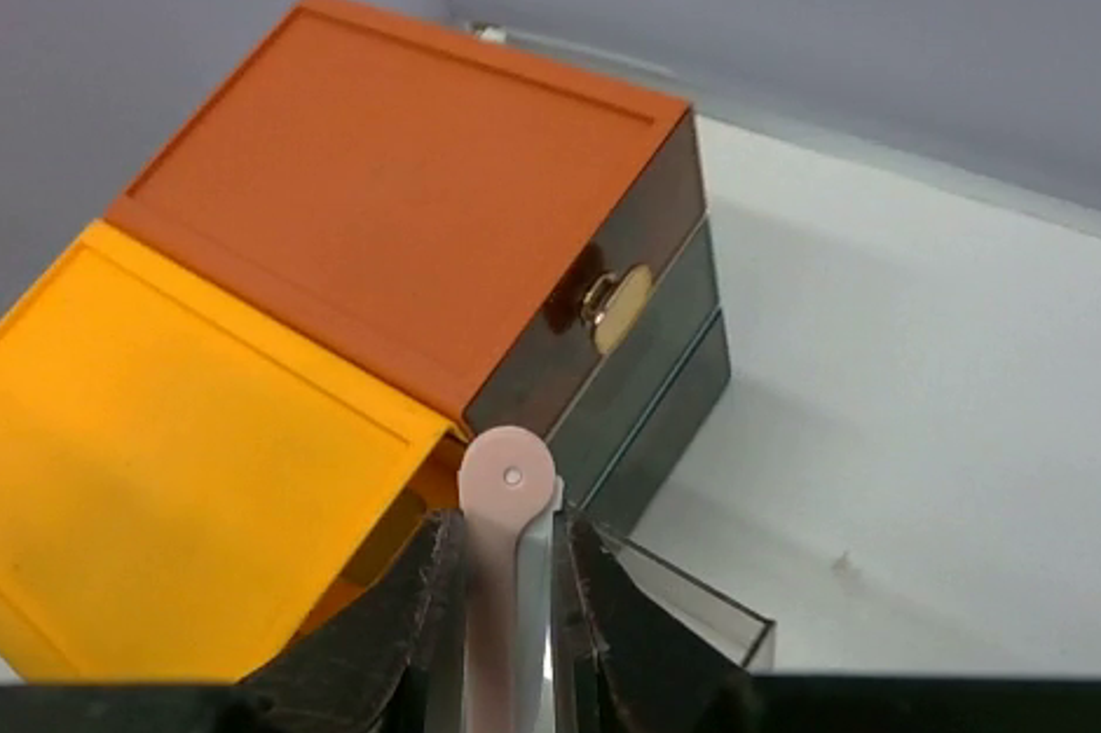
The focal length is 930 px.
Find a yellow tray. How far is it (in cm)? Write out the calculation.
Pixel: (148, 474)
Edges: (1, 652), (296, 335)
Span in pixels = √((296 - 1)² + (652 - 335)²) = 433 px
Actual span ≈ 16.1 cm
Distance = focal length × actual span / span in pixels = 930 × 16.1 / 433 = 34.6 cm
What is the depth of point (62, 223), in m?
0.618
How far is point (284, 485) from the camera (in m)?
0.343
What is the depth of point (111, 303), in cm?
41.5
